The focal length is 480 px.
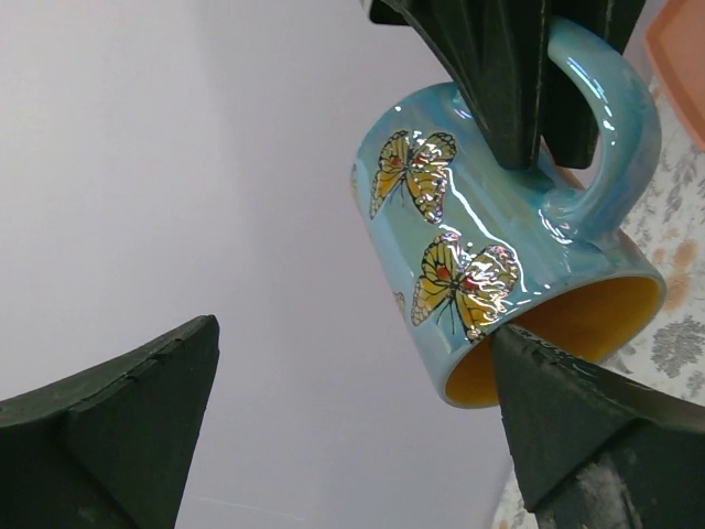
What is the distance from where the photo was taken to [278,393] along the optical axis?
0.622 meters

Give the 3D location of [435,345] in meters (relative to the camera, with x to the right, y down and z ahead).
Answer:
(0.027, 0.026, 0.151)

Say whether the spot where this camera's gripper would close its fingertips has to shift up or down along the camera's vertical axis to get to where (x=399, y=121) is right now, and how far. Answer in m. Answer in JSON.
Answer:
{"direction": "up", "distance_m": 0.074}

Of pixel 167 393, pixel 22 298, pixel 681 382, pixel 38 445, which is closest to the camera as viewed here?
pixel 38 445

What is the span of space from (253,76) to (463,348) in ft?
1.945

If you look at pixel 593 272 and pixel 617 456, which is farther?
pixel 593 272

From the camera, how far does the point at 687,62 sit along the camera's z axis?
1.841 ft

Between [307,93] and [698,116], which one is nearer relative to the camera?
[698,116]

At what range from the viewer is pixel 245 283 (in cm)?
62.5

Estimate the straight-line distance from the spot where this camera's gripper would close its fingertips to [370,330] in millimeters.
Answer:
487

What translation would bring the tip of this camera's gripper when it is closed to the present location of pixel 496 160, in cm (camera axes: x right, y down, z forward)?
(4.8, -5.5, 0.7)

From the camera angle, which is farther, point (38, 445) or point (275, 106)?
point (275, 106)

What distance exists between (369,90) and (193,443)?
594 mm

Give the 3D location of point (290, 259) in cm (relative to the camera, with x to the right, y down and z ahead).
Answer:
(-8.2, -0.6, 62.9)

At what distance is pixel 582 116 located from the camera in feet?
0.476

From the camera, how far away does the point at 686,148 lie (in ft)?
1.727

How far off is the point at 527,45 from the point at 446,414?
0.571 metres

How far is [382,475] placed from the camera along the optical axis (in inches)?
24.66

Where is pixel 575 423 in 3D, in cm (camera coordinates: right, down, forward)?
(4.4, 3.1, 9.2)

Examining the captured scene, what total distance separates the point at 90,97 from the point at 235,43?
20.3cm

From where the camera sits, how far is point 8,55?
62.4cm

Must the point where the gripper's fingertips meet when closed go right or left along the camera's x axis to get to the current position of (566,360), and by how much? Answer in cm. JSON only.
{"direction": "right", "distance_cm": 4.8}

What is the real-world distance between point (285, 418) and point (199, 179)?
335 mm

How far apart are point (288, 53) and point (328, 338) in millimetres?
389

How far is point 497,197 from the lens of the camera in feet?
0.494

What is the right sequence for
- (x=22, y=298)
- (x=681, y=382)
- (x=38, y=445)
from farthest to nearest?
(x=22, y=298) → (x=681, y=382) → (x=38, y=445)

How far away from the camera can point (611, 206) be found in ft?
0.417
